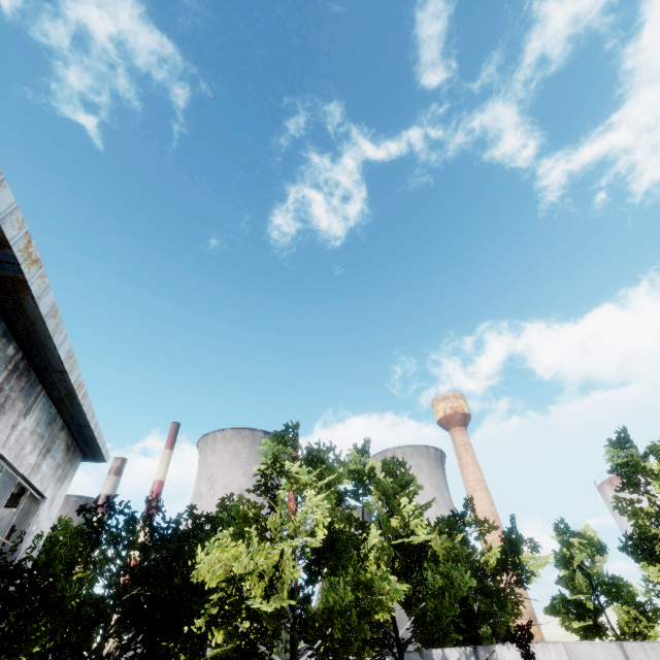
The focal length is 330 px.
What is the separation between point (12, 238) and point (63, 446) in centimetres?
790

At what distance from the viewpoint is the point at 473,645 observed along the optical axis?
679 inches

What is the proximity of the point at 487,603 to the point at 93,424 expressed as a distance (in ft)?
65.4

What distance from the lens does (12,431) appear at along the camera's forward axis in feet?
27.6

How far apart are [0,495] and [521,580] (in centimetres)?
2260

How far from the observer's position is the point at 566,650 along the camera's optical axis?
1455cm

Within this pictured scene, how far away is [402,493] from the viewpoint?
578 inches

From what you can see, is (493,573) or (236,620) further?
(493,573)

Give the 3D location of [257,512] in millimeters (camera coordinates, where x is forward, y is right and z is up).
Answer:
(11695, -2577, -6451)

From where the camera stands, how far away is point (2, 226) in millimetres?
6035

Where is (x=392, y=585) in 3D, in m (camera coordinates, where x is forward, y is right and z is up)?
(9.22, 1.74, -7.13)

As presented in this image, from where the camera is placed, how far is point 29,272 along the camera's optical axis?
695cm

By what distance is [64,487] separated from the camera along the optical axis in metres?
11.6

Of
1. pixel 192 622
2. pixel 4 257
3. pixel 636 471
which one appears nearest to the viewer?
pixel 4 257

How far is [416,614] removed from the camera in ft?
40.1

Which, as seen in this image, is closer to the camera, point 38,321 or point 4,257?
point 4,257

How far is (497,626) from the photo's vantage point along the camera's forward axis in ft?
55.1

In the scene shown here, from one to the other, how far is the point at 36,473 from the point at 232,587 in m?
6.74

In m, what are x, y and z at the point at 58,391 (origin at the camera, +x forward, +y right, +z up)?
(9.71, -8.00, -1.81)

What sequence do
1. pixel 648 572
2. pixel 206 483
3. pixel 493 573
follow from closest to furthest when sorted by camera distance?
pixel 648 572, pixel 493 573, pixel 206 483

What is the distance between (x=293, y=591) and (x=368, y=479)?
7.20 metres

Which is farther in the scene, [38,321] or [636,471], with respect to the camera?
[636,471]

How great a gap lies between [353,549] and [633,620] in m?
15.0
